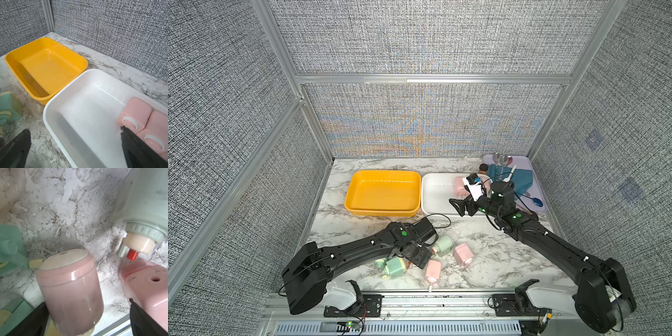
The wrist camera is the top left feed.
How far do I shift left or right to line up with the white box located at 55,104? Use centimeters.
7 cm left or so.
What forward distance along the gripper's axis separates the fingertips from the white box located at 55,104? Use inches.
7 in along the approach axis.
